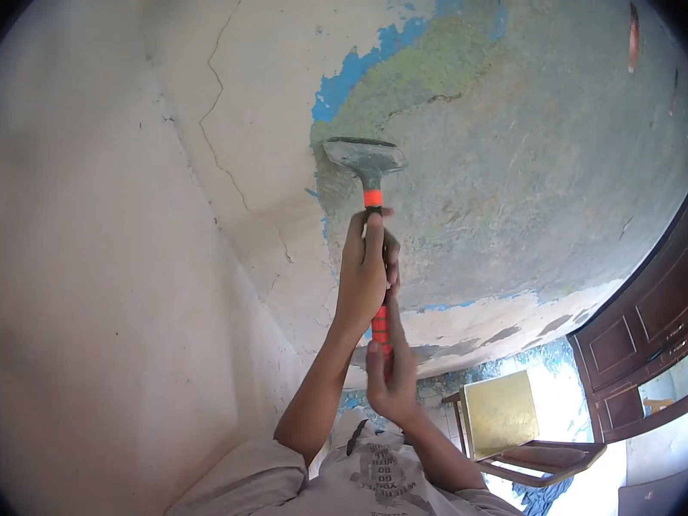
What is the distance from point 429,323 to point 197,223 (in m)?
0.683

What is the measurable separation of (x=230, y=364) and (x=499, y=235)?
563mm

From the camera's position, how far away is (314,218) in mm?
413

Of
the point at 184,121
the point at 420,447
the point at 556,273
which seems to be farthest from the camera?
the point at 556,273

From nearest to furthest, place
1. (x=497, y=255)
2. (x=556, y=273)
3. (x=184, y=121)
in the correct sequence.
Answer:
(x=184, y=121), (x=497, y=255), (x=556, y=273)

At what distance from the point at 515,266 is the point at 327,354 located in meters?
0.559

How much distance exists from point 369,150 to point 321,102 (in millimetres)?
85

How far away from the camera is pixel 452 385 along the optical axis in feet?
4.652

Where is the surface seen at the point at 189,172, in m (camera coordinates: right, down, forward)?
(-0.212, -0.120, 0.307)

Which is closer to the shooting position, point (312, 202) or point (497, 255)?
point (312, 202)

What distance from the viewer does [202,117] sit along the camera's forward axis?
25.7cm

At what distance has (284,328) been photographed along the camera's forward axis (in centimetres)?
70.7

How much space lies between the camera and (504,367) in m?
1.444

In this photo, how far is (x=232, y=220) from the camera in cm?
39.4

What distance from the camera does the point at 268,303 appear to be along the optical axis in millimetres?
601

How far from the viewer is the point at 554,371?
53.35 inches

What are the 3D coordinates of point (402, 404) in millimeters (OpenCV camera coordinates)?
(74, 181, 288)

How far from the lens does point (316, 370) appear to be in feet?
1.003

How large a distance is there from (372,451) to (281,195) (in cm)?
49.0

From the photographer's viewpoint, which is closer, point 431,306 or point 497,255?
point 497,255

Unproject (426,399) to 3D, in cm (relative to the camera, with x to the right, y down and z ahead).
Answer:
(50.3, 84.4, 137.3)

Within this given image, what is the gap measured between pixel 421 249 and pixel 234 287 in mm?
356

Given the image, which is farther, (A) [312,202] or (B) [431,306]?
(B) [431,306]
